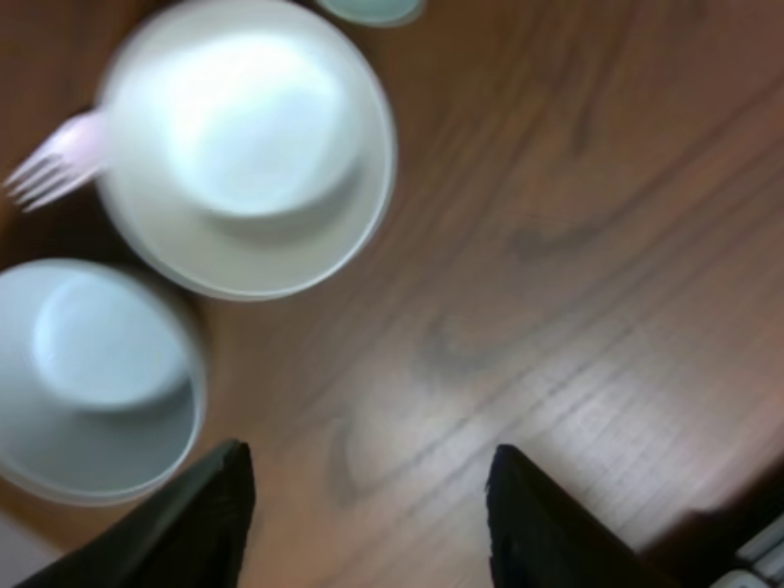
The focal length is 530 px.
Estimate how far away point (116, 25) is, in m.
0.242
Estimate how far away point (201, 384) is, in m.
0.264
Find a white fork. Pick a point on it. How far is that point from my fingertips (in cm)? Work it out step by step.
Where the fingertips would meet: pixel (363, 486), depth ≈ 9.5 cm
White fork: pixel (62, 165), depth ≈ 25.9 cm
Ahead = object depth - fingertip depth = 25.9 - 9.5 = 16.4 cm
Right of the fingertips ≈ -14.8 cm
Down from the fingertips ≈ -9.7 cm
Total distance = sqrt(ahead^2 + right^2 + down^2) = sqrt(16.4^2 + (-14.8)^2 + (-9.7)^2) = 24.1 cm
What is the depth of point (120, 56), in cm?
24.5
